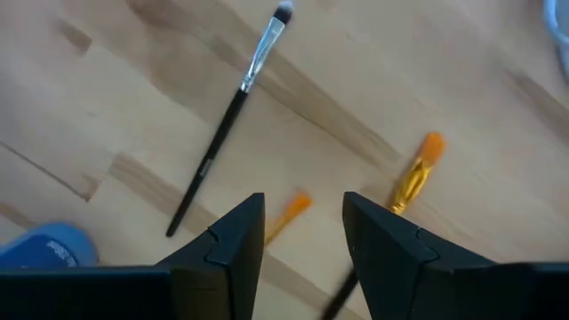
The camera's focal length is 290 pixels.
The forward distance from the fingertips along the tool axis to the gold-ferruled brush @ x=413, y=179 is 2.4 inches.
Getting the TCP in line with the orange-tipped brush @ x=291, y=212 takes 0.2 inches to the left and 1.6 inches down.
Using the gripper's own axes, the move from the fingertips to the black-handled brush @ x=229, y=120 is 1.6 inches to the left, 0.7 inches up and 2.7 inches forward.
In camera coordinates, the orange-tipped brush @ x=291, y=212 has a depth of 7.2 inches.
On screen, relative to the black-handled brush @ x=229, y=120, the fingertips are lower.
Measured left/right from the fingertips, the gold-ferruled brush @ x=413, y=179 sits 2.7 inches to the right.
